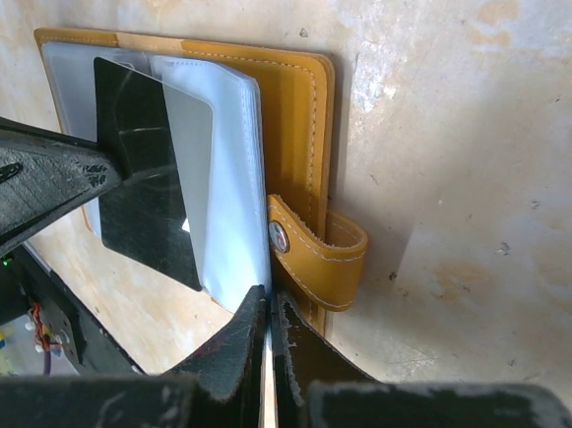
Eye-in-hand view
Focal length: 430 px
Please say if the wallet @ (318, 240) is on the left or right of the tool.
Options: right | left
right
